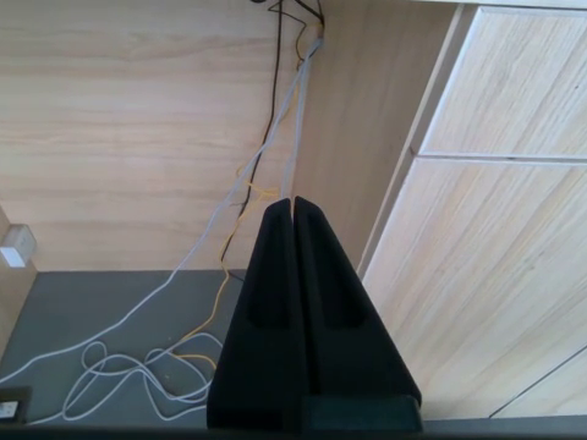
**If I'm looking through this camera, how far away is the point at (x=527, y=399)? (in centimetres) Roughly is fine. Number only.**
90

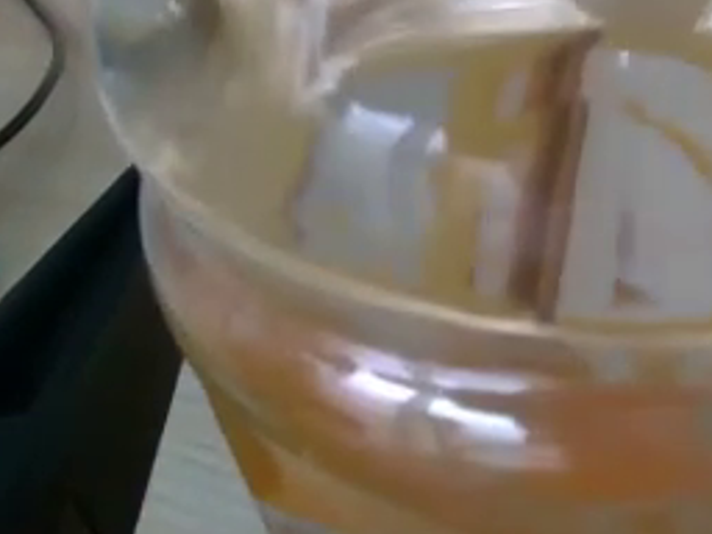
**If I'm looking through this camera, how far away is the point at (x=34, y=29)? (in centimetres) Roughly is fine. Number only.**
46

